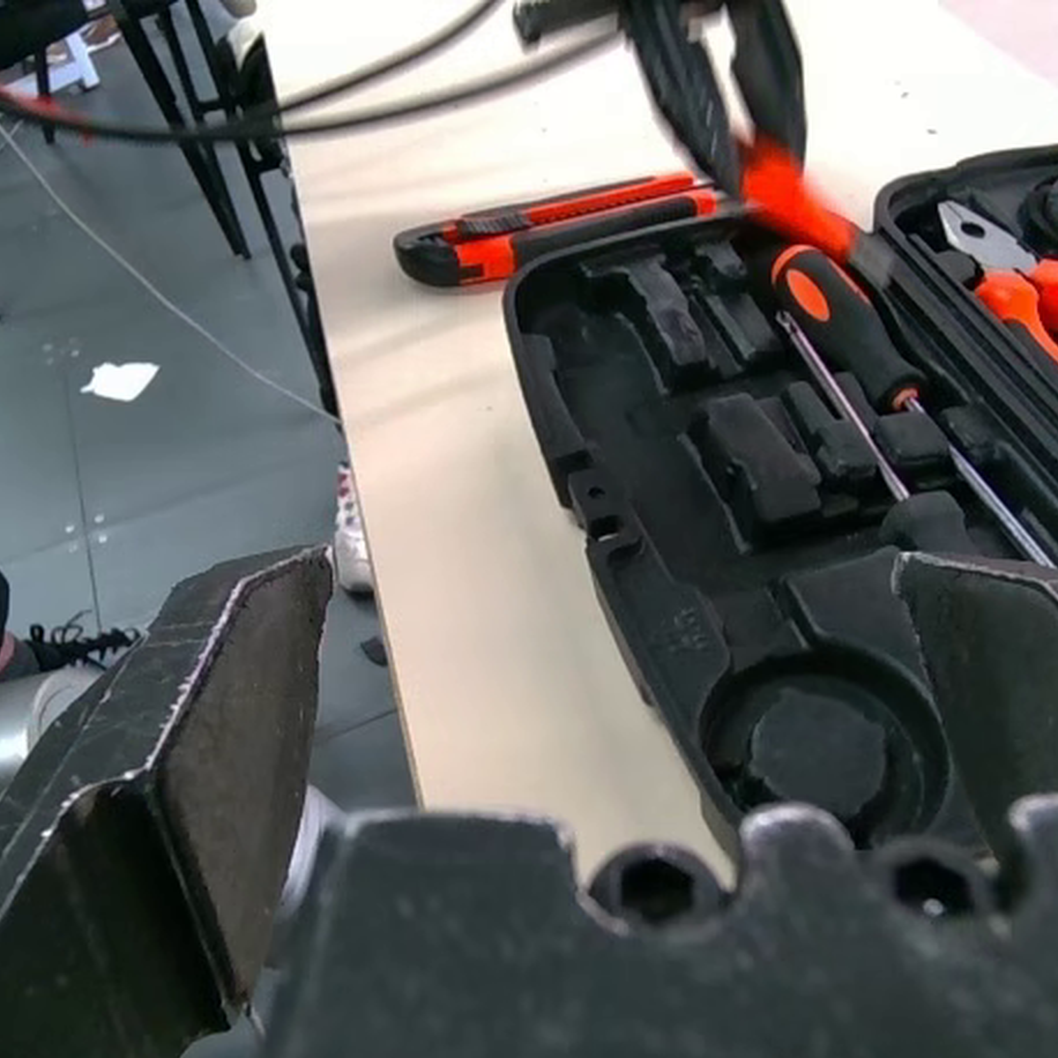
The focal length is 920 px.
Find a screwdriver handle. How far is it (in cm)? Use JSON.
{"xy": [816, 289], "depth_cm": 32.3}
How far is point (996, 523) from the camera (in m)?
0.263
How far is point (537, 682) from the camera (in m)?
0.259
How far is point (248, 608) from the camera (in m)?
0.077
